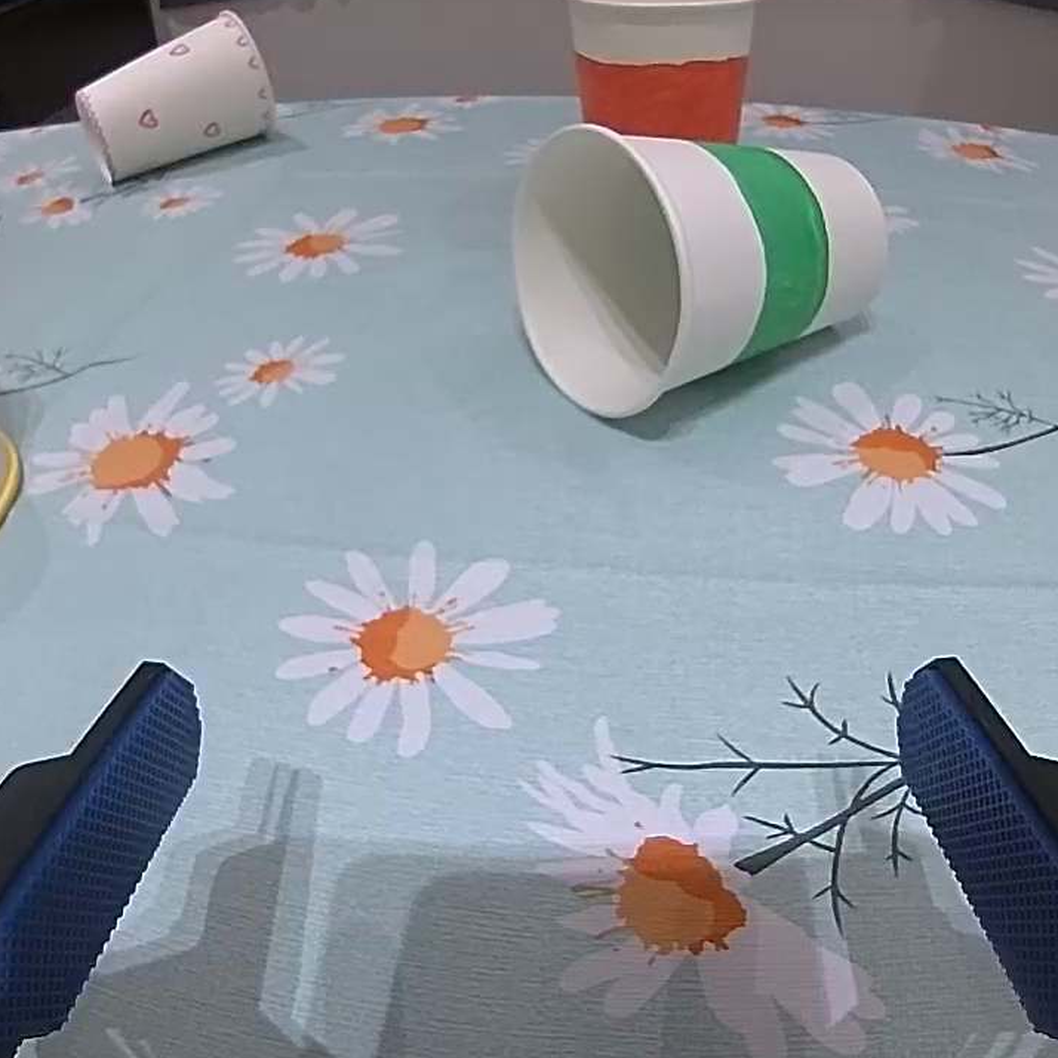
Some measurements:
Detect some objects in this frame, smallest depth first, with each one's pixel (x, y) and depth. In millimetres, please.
- white green striped cup: [645, 268]; 272 mm
- white heart patterned cup: [211, 86]; 411 mm

